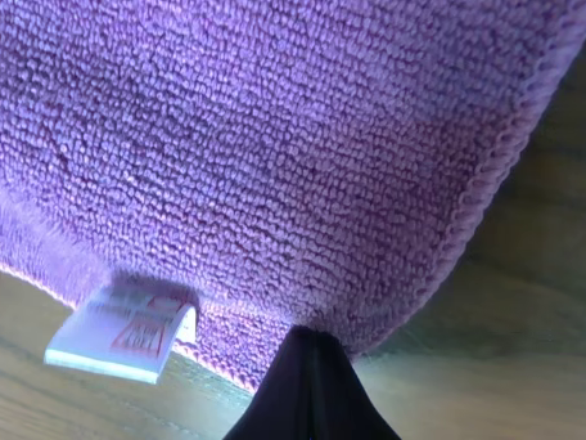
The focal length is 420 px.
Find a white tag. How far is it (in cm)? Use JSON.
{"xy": [113, 339], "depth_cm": 8.9}
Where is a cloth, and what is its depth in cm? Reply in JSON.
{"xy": [230, 139], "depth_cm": 7.8}
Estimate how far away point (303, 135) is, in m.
0.07
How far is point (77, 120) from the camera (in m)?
0.08
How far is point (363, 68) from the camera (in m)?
0.07
